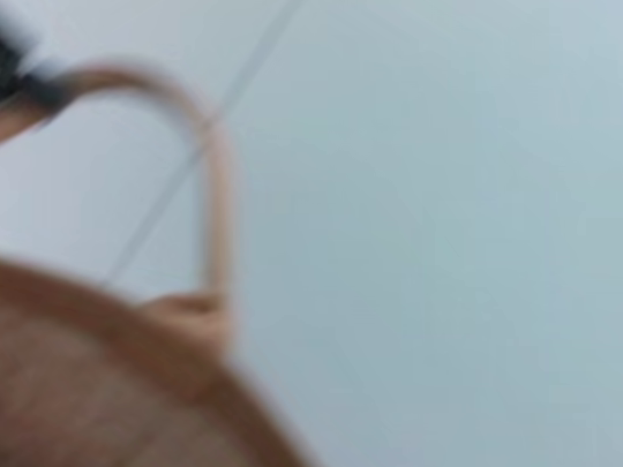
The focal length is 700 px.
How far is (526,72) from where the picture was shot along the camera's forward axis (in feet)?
1.441

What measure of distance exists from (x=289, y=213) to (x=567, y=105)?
186 millimetres

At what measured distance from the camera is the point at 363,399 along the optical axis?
41.7 centimetres

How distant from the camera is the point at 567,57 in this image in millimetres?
432

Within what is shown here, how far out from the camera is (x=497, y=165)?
43.2 cm

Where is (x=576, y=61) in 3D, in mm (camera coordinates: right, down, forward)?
(163, -106, 429)

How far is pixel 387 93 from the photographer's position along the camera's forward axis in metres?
0.464

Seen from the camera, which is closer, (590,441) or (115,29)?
(590,441)

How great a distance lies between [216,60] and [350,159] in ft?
0.398

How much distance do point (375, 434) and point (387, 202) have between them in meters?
0.144

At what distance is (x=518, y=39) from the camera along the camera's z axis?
17.54 inches

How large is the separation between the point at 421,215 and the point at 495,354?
0.098 m

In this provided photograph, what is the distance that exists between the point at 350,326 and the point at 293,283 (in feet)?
0.153

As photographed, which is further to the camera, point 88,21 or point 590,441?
point 88,21

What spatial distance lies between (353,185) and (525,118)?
115mm

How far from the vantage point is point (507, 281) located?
41.4 centimetres

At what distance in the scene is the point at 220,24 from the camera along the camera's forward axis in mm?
498

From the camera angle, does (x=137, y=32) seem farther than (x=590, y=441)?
Yes

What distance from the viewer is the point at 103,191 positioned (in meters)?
0.508

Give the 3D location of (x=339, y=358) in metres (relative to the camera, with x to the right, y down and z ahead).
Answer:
(0.017, 0.077, 0.428)

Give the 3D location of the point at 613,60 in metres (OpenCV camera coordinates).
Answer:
(0.182, -0.104, 0.421)
